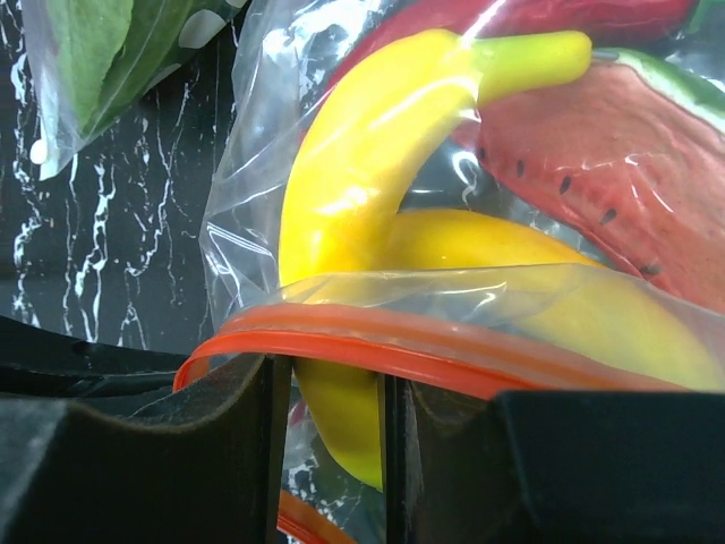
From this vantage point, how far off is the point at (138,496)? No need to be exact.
Roughly 5 cm.

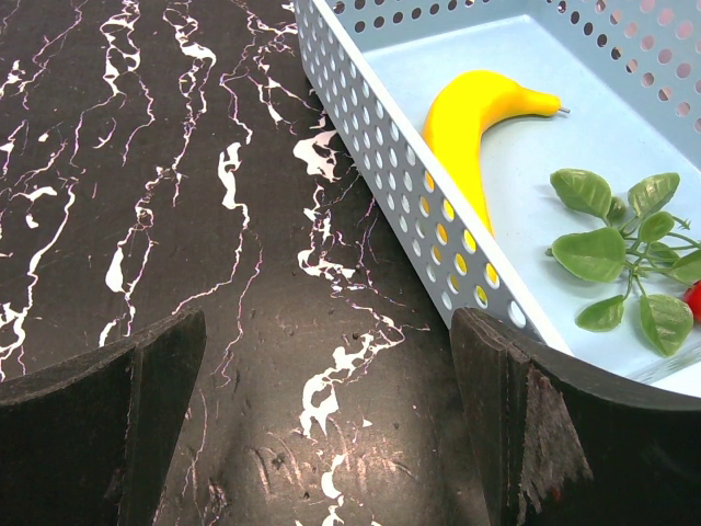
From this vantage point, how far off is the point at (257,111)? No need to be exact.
Roughly 28 cm.

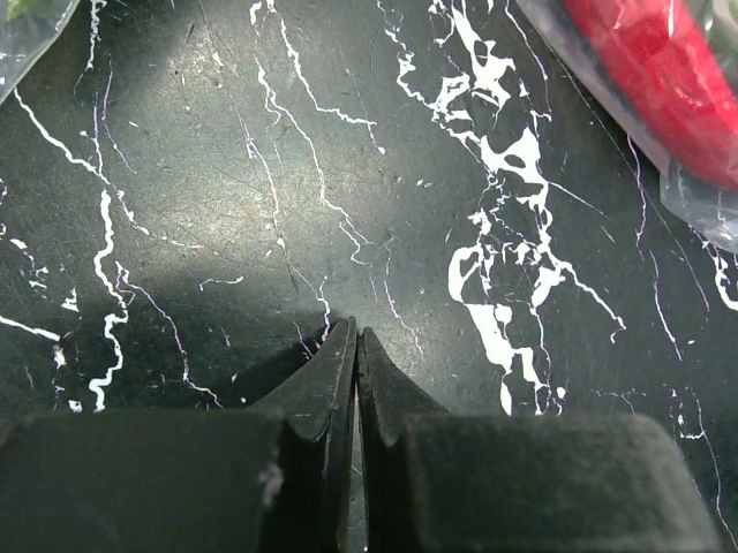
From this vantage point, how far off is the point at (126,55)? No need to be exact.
Roughly 13 cm.

